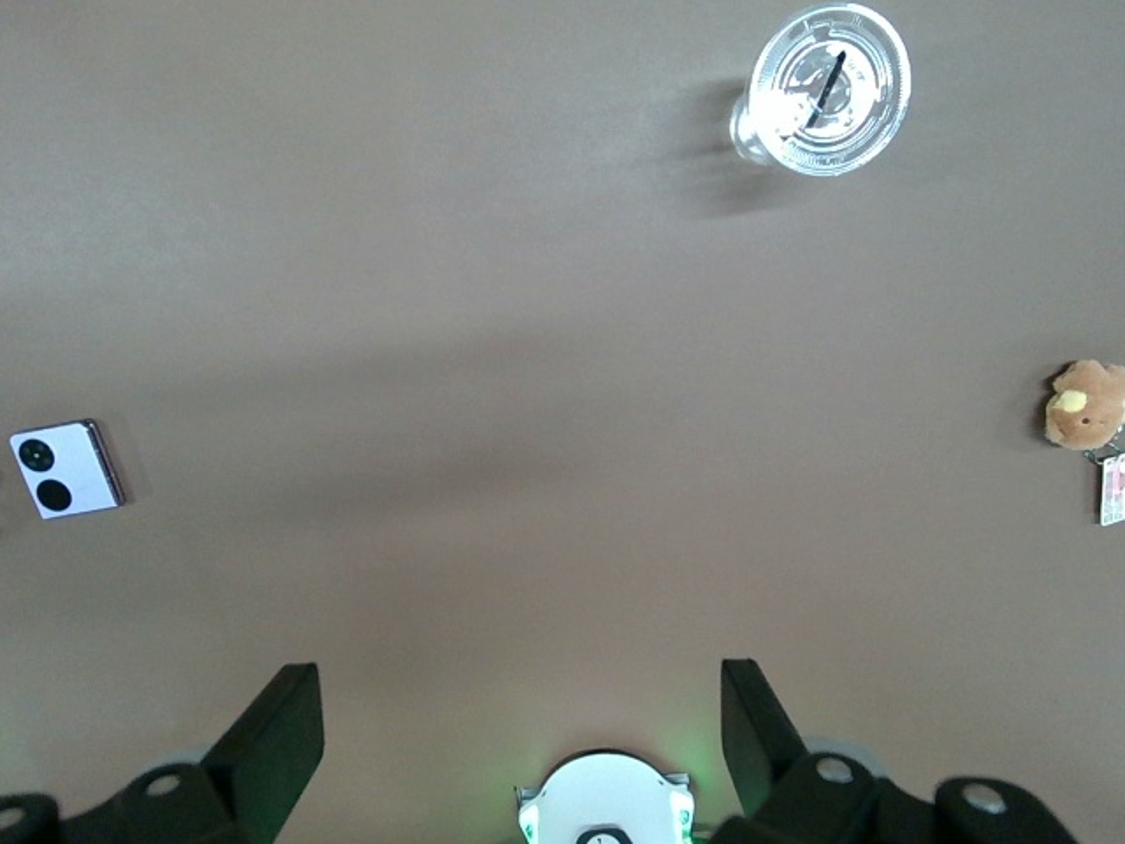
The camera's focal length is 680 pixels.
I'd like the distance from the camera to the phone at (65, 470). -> Around 61.2 centimetres.
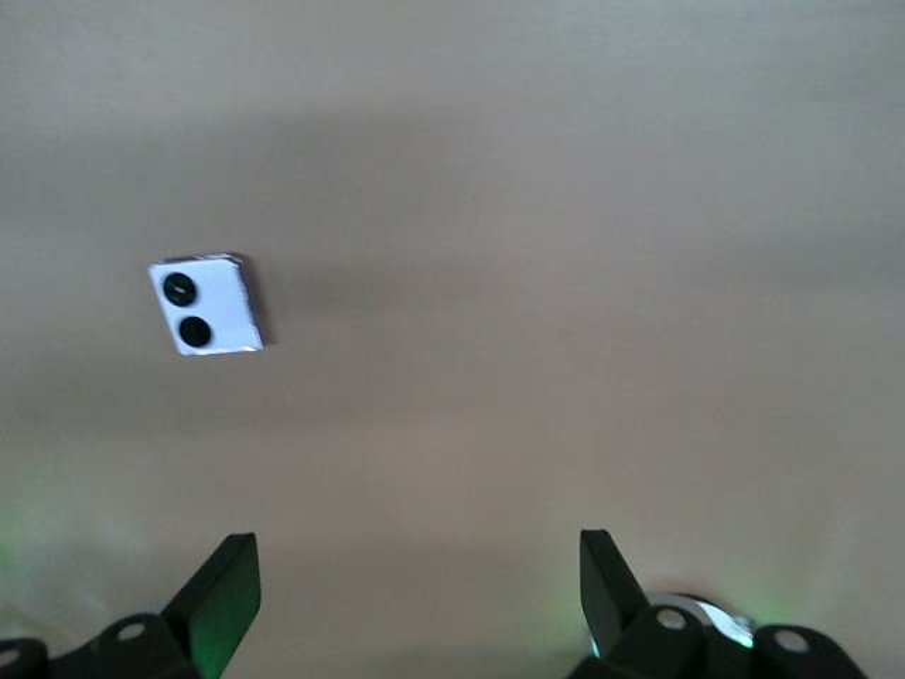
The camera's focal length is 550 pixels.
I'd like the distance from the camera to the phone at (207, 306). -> Around 45.2 centimetres.
